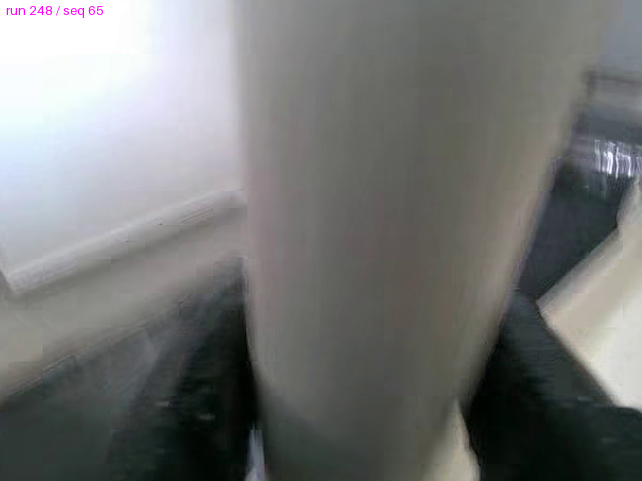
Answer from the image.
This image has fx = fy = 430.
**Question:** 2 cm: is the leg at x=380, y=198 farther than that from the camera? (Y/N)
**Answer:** Y.

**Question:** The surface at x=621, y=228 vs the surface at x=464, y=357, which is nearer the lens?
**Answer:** The surface at x=464, y=357.

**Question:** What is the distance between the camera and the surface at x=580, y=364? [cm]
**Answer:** 6.2 cm.

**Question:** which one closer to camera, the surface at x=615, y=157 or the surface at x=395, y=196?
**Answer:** The surface at x=395, y=196.

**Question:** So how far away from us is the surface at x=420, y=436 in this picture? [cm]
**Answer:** 6.3 cm.

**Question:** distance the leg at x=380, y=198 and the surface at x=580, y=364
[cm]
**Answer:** 4.0 cm.

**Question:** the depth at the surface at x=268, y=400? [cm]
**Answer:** 6.4 cm.

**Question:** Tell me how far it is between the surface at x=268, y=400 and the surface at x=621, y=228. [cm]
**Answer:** 35.5 cm.

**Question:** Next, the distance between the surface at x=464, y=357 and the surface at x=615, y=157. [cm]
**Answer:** 47.9 cm.

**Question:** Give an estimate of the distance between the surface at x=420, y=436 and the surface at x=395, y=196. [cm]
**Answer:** 3.6 cm.

